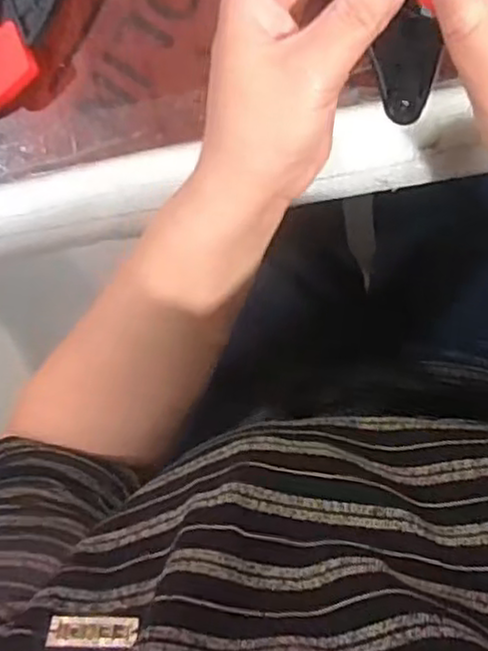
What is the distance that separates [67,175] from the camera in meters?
0.413

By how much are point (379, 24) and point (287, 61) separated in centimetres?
4.0

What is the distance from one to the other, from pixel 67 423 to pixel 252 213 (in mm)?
151

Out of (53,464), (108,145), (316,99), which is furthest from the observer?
(108,145)

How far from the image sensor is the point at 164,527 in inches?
10.72

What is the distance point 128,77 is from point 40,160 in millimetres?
70

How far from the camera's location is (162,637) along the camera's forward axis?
0.756 feet

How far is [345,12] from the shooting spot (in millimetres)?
270

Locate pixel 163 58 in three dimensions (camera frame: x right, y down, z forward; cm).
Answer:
(-4.5, -15.1, 39.6)

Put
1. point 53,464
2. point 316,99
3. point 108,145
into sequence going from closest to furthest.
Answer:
point 316,99 < point 53,464 < point 108,145

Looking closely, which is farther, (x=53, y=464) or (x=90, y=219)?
(x=90, y=219)

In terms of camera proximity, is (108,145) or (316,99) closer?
(316,99)

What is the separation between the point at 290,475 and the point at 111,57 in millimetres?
259

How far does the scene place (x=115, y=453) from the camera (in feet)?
1.232

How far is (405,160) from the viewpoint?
376mm

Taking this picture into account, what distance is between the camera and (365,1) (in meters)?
0.270

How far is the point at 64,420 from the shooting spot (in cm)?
37.4

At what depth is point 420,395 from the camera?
47.7 centimetres

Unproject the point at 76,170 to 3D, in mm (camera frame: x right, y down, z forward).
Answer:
(-95, -90, 412)

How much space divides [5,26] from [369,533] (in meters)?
0.315

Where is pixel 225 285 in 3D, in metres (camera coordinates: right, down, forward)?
(-0.008, -0.020, 0.337)

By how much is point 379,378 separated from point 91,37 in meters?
0.282

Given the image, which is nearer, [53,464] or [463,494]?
[463,494]
